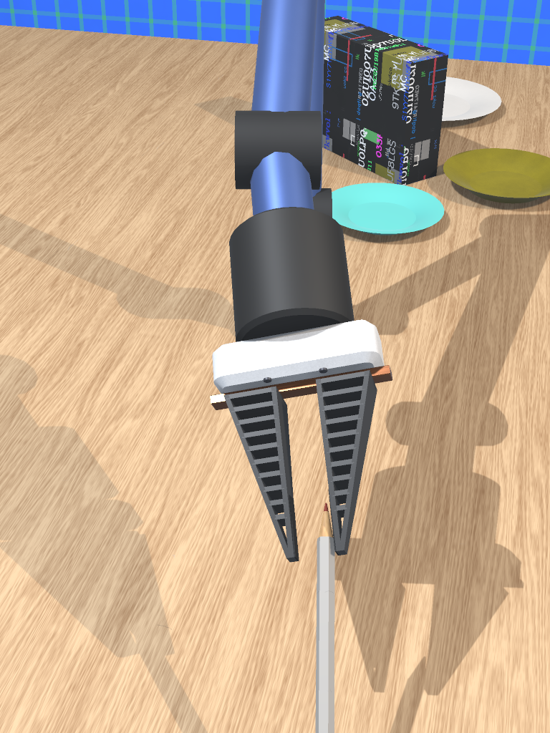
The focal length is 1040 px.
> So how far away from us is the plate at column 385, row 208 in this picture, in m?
1.21 m.
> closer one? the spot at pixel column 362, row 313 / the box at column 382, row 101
The spot at pixel column 362, row 313.
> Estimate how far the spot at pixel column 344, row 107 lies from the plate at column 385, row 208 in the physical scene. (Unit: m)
0.18 m.
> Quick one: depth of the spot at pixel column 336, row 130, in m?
1.35 m.
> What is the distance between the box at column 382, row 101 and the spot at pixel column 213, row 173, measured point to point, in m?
0.23 m.
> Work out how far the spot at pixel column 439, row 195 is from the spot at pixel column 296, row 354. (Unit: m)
0.70 m.
